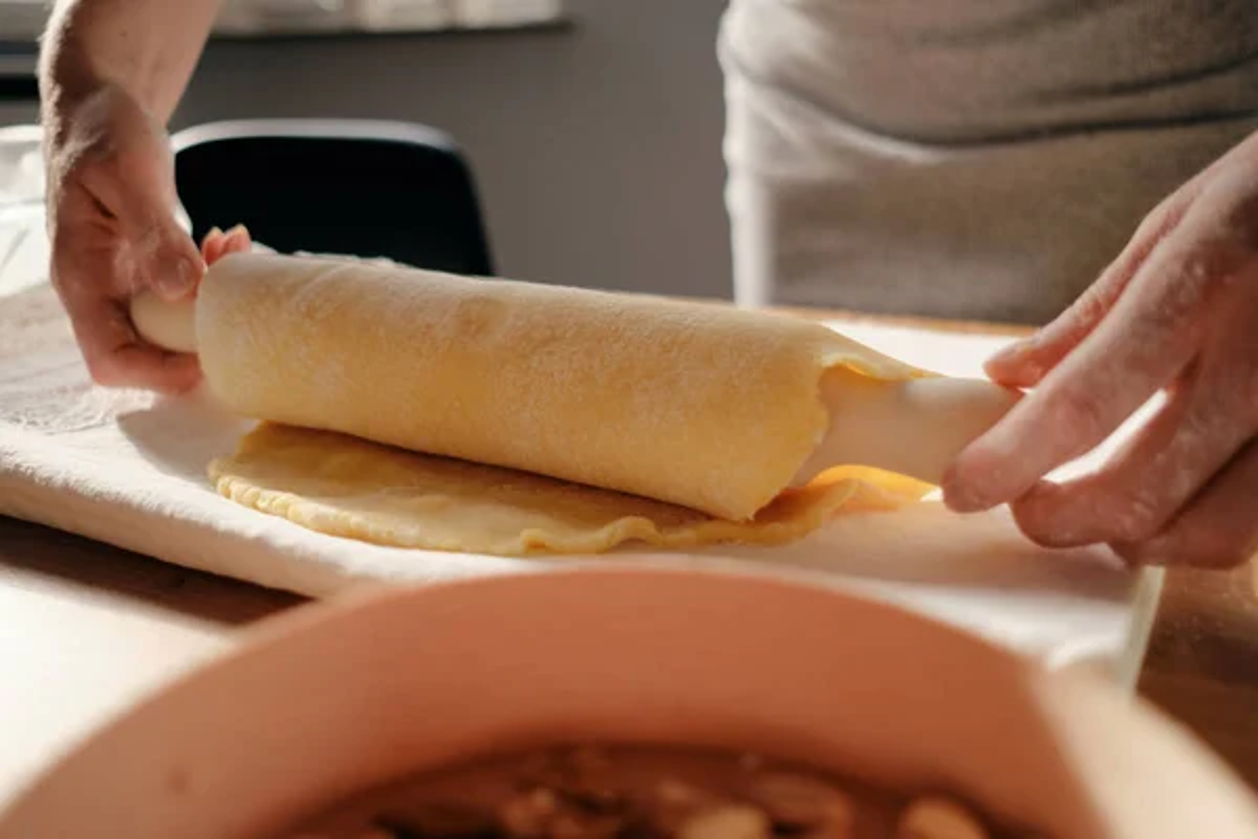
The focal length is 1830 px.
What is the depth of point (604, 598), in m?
0.51
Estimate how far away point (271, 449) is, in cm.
80.8
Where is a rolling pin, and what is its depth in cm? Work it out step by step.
Location: (565, 380)
Edge pixels: (131, 311), (999, 418)
Apparent size = √((999 - 131)² + (418 - 311)²) = 875 px
Real size ≈ 36.0 cm
Depth = focal length · real size / apparent size = 1830 · 36.0 / 875 = 75.3 cm
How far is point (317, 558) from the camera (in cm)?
70.1
